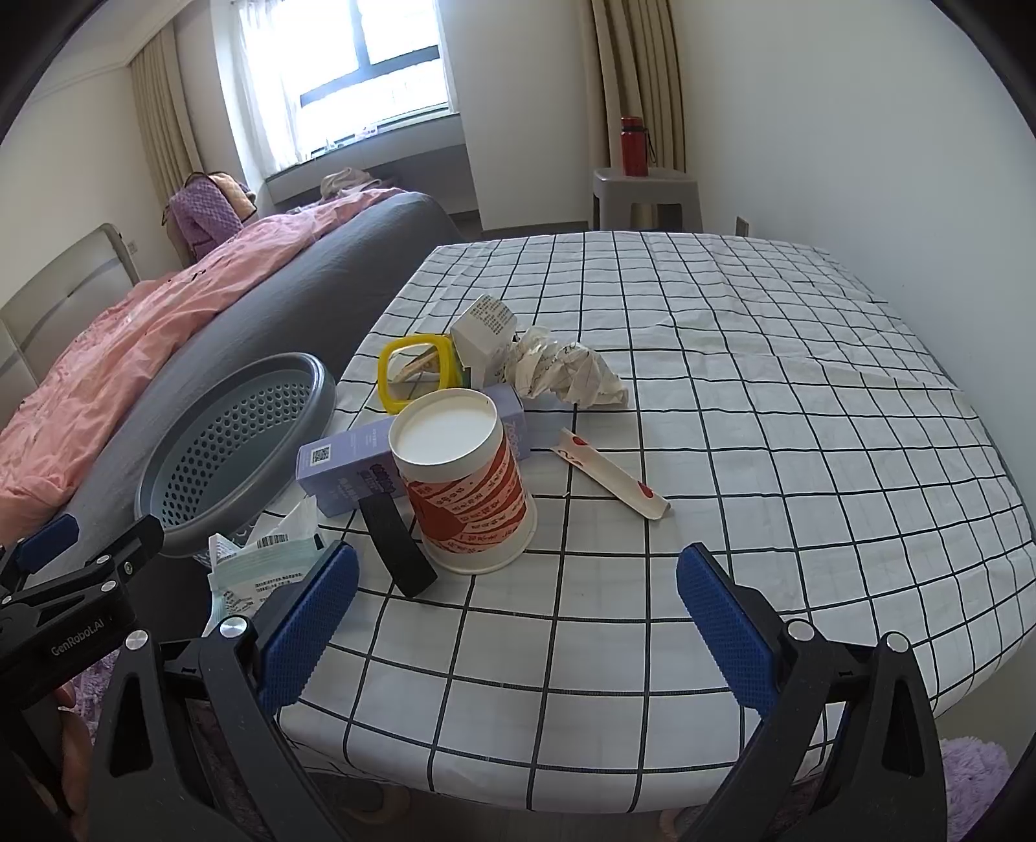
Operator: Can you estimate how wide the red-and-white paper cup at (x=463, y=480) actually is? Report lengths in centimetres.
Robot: Close to 5.5 centimetres.
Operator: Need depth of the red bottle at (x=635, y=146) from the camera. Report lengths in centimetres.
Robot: 86.7 centimetres or so.
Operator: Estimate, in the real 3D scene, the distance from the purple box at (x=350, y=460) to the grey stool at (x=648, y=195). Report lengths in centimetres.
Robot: My estimate is 104.0 centimetres.
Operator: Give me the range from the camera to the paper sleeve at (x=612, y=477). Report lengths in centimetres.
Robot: The paper sleeve at (x=612, y=477) sits about 23.4 centimetres away.
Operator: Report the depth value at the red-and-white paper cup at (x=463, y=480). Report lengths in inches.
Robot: Around 6.7 inches.
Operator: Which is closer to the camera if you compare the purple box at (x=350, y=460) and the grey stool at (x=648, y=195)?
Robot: It looks like the purple box is nearer.
